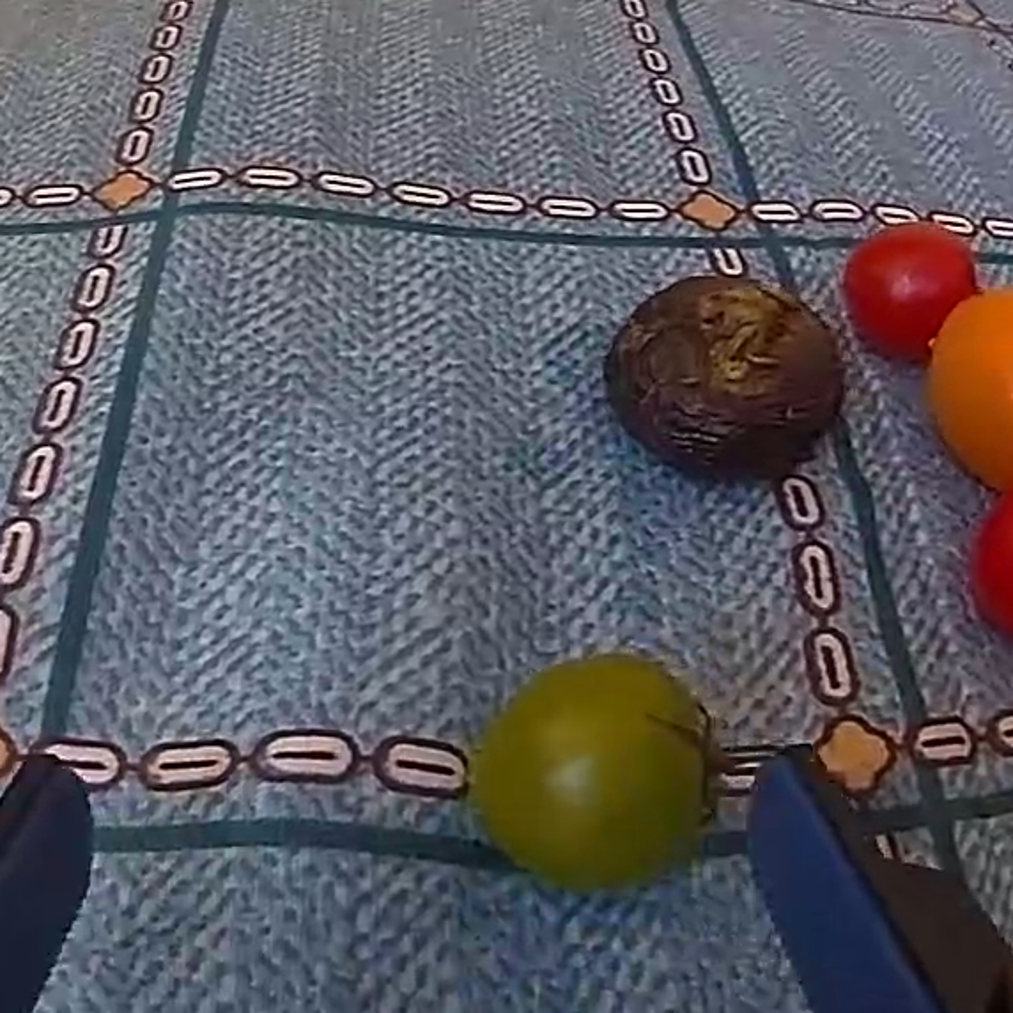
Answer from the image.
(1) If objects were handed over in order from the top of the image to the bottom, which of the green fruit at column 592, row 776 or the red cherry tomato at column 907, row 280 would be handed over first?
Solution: the red cherry tomato
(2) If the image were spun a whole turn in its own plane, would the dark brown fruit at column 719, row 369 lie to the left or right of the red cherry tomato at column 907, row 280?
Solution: left
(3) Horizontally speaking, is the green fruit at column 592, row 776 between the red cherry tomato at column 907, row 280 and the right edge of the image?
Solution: no
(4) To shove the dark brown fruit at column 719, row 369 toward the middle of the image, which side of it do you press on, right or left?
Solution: right
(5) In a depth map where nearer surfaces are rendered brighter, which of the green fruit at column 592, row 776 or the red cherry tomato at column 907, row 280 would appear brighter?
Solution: the green fruit
